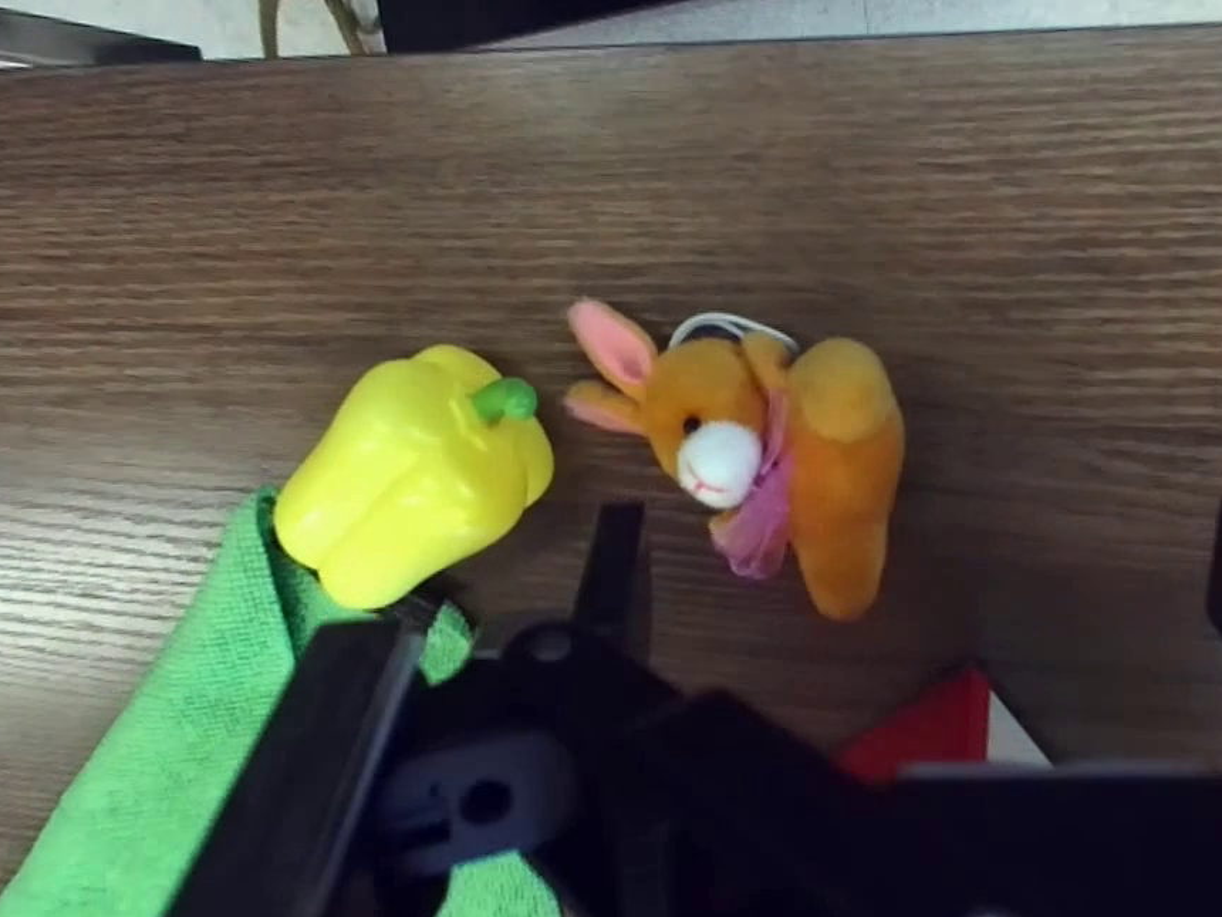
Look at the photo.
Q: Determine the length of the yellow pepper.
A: About 6.5 cm, I think.
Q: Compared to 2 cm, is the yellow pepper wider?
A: yes
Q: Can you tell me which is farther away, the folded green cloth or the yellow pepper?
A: The folded green cloth is further away.
